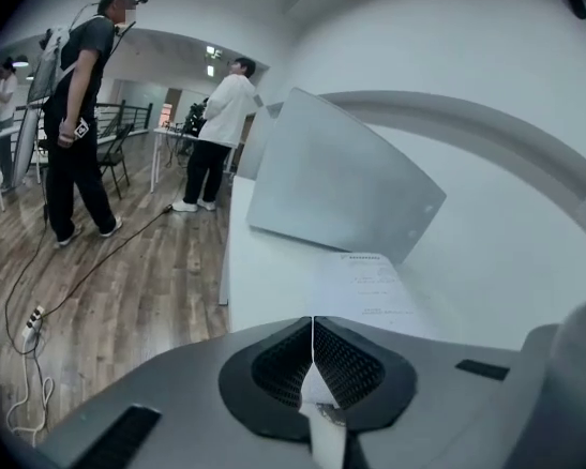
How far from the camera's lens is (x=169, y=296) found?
871 mm

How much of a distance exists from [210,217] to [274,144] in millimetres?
1808

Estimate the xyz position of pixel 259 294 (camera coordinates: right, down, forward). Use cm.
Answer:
(-4.4, 7.8, 20.1)

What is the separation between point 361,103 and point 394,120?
0.347 m

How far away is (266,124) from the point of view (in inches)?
96.81

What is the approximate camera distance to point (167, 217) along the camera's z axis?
1491 mm

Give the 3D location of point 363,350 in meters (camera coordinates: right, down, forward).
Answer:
(0.033, 0.056, 0.063)

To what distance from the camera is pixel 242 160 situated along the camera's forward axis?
2954mm

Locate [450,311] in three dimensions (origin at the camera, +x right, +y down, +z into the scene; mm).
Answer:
(455, 227, 317)

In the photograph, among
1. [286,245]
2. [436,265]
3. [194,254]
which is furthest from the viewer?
[194,254]

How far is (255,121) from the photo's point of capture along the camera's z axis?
2.682 m

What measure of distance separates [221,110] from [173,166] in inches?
80.29

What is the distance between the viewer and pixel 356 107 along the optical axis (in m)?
1.004

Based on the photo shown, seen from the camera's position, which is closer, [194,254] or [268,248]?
[268,248]

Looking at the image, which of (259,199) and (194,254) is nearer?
(259,199)

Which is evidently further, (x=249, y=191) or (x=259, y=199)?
(x=249, y=191)

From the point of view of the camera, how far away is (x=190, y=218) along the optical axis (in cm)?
162.0

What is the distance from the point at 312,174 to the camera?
265 millimetres

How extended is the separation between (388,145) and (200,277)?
4.210 ft

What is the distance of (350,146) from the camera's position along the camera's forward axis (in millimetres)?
246

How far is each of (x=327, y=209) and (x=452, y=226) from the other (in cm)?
67.2

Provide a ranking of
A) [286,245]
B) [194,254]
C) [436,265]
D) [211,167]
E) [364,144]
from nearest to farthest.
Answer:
[364,144]
[286,245]
[436,265]
[194,254]
[211,167]

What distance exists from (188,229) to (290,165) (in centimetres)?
158.8
